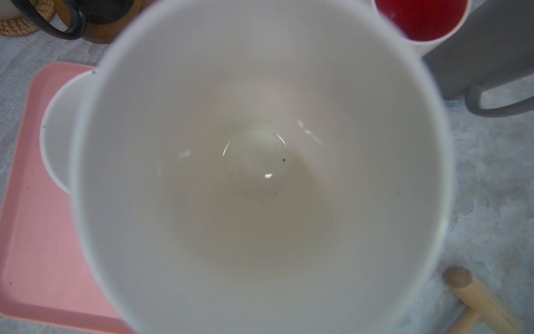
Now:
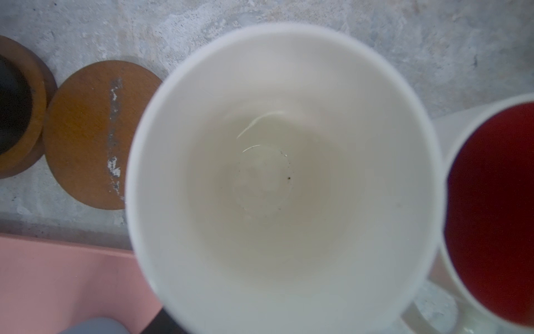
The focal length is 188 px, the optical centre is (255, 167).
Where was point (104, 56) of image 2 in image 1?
out of view
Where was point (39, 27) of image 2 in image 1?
out of view
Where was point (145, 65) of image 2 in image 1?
out of view
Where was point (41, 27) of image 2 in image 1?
out of view
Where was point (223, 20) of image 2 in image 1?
out of view
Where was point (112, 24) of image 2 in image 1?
out of view
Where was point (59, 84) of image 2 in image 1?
out of view
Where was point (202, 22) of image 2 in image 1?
out of view
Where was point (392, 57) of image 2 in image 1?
out of view
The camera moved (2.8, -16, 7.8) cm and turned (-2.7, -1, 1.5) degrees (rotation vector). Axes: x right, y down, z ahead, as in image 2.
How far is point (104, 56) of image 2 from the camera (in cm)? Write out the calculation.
In image 1: out of view, so can't triangulate
Depth ≈ 16.3 cm
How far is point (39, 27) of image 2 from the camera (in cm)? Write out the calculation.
In image 1: out of view, so can't triangulate
Depth ≈ 16.3 cm
